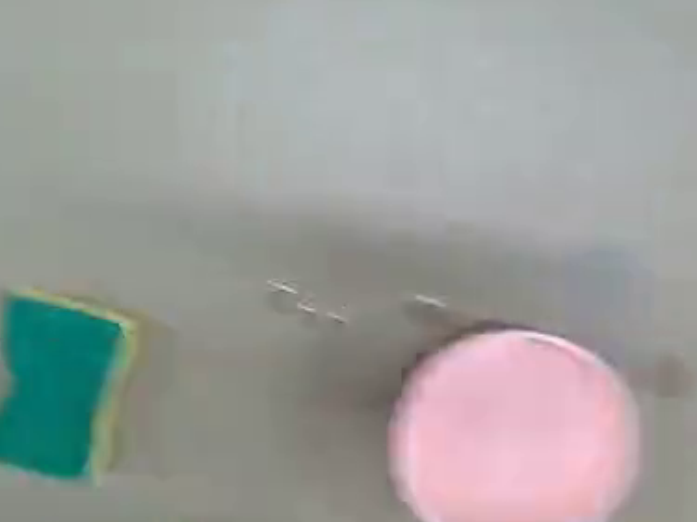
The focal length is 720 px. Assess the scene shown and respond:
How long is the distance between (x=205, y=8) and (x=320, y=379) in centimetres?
22.6

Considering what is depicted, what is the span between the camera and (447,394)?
1.372 feet

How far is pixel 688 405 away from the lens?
0.431 metres

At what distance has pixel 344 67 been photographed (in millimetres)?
427

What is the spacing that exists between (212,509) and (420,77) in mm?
301

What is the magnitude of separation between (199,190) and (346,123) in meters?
0.095

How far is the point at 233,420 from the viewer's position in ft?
1.514

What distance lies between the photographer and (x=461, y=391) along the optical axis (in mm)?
420

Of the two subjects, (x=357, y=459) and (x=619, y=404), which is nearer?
(x=619, y=404)

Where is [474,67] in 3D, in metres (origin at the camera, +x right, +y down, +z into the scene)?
(0.074, -0.112, 0.419)

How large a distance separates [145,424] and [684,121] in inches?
14.96

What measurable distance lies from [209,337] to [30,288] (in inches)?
4.31

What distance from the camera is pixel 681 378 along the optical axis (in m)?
0.430

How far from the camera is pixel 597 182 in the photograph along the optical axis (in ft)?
1.379

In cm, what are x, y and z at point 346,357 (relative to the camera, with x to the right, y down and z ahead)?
(0.0, 6.0, 44.9)

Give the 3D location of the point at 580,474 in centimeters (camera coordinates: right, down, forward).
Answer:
(14.2, 13.1, 41.8)

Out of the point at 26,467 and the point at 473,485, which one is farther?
the point at 26,467

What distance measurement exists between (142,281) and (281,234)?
89 mm

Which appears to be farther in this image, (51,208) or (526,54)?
(51,208)

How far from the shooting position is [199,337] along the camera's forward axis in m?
0.457

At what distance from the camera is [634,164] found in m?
0.417
